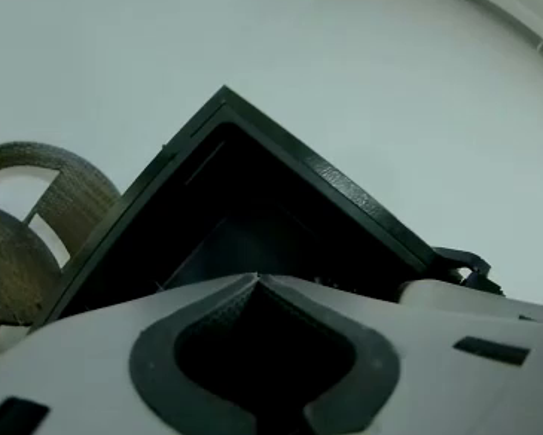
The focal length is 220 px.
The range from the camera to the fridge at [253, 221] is 54 cm.
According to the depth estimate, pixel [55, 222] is 58 cm from the camera.
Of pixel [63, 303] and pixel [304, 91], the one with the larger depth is pixel [304, 91].
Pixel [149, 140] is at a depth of 79 cm.
